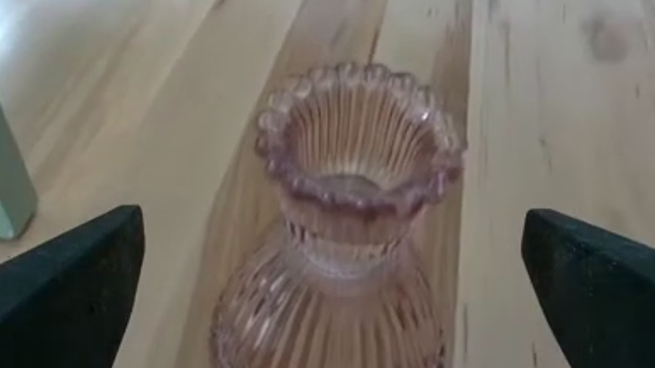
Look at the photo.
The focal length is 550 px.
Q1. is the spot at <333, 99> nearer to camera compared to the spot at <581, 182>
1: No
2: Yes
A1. 2: Yes

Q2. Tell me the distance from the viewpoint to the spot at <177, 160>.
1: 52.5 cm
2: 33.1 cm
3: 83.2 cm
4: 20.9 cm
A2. 4: 20.9 cm

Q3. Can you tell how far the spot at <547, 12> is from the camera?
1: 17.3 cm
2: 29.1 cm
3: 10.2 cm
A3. 2: 29.1 cm

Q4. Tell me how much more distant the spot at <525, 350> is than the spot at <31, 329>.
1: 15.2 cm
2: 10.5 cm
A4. 2: 10.5 cm

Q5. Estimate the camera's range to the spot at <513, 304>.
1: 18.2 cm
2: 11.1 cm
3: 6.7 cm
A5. 1: 18.2 cm

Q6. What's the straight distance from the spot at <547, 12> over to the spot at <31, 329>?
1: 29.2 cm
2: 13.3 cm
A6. 1: 29.2 cm

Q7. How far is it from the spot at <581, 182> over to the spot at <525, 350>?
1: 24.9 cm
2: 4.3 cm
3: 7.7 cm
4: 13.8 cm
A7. 3: 7.7 cm

